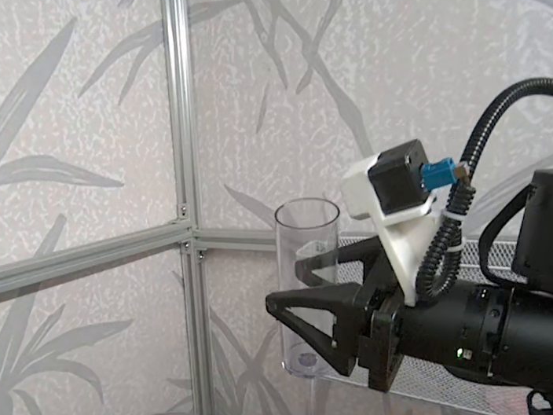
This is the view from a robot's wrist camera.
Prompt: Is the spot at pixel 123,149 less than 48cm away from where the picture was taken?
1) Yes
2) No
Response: 2

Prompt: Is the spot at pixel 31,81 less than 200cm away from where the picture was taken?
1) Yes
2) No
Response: 1

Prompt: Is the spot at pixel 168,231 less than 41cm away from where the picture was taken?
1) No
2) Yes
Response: 1

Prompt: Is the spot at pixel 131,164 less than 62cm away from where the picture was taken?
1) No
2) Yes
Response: 1

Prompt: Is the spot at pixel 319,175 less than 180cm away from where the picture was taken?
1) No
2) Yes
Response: 2

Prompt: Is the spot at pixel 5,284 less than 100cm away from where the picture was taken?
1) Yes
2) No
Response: 1

